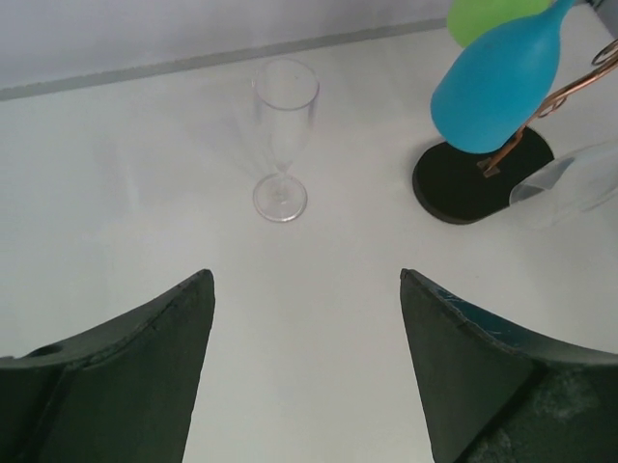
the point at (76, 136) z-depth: 50.2 cm
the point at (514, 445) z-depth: 7.1 cm
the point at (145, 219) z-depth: 46.9 cm
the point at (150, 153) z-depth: 50.2 cm
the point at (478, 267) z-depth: 48.6 cm
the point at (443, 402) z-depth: 10.2 cm
